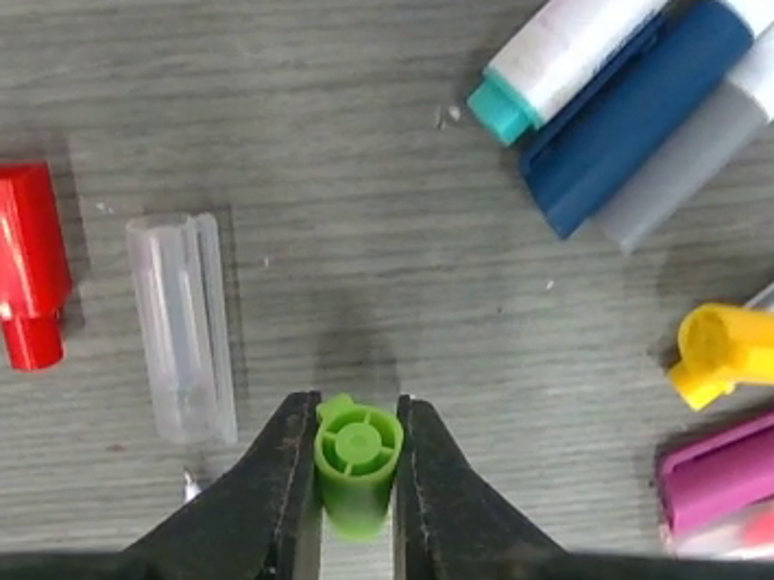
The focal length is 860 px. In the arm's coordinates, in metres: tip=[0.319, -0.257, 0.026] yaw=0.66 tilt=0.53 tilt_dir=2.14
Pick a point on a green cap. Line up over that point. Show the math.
Green cap: pixel (358, 437)
Going straight down, the gripper lands at: (347, 391)
Gap right in the picture ~ 0.000 m
Gap up in the picture ~ 0.009 m, after correcting for the viewing angle (in raw pixels, the point is below the landing spot)
Picture right, in the arm's axes = (cos(yaw), sin(yaw)) = (cos(0.66), sin(0.66)) = (0.790, 0.613)
Picture up, in the arm's axes = (-sin(yaw), cos(yaw)) = (-0.613, 0.790)
Move = gap right * picture right + gap up * picture up = 0.000 * (0.790, 0.613) + 0.009 * (-0.613, 0.790) = (-0.006, 0.007) m
New position = tip + move = (0.319, -0.257) + (-0.006, 0.007) = (0.313, -0.250) m
Distance to move = sqrt((-0.006)**2 + 0.007**2) = 0.009 m
Lined up before moving (within 0.02 m)? 0.009 < 0.02, so yes
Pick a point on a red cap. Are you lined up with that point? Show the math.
Red cap: pixel (5, 206)
Going straight down, the gripper lands at: (347, 391)
Gap right in the picture ~ -0.053 m
Gap up in the picture ~ 0.037 m
Picture right, in the arm's axes = (cos(yaw), sin(yaw)) = (cos(0.66), sin(0.66)) = (0.790, 0.613)
Picture up, in the arm's axes = (-sin(yaw), cos(yaw)) = (-0.613, 0.790)
Move = gap right * picture right + gap up * picture up = -0.053 * (0.790, 0.613) + 0.037 * (-0.613, 0.790) = (-0.065, -0.003) m
New position = tip + move = (0.319, -0.257) + (-0.065, -0.003) = (0.254, -0.260) m
Distance to move = sqrt((-0.065)**2 + (-0.003)**2) = 0.065 m
Lined up (within 0.02 m)? 0.065 >= 0.02, so no
